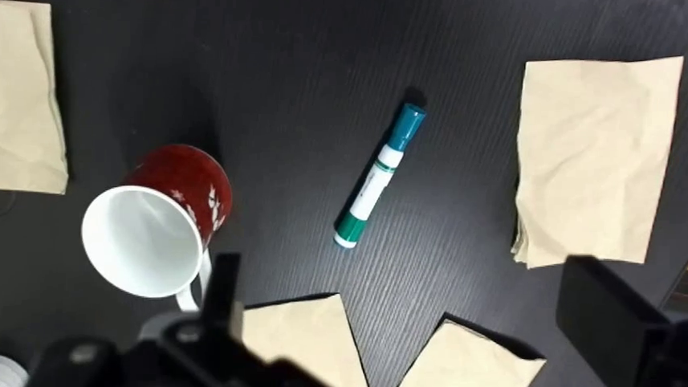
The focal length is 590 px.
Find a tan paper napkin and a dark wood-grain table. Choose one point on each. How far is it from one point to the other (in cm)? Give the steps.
Tan paper napkin: pixel (597, 162), depth ~ 45.4 cm
Dark wood-grain table: pixel (268, 7), depth ~ 44.0 cm
Offset across the image ~ 27.8 cm
Depth offset = 45.4 - 44.0 = 1.4 cm
Distance = sqrt(offset across the image**2 + depth offset**2) = sqrt(27.8**2 + 1.4**2) = 27.8 cm
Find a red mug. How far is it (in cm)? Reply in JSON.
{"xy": [188, 179], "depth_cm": 44.9}
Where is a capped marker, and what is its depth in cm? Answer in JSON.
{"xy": [376, 179], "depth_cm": 46.9}
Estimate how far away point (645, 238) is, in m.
0.474
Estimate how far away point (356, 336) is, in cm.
56.0
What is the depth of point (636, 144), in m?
0.444
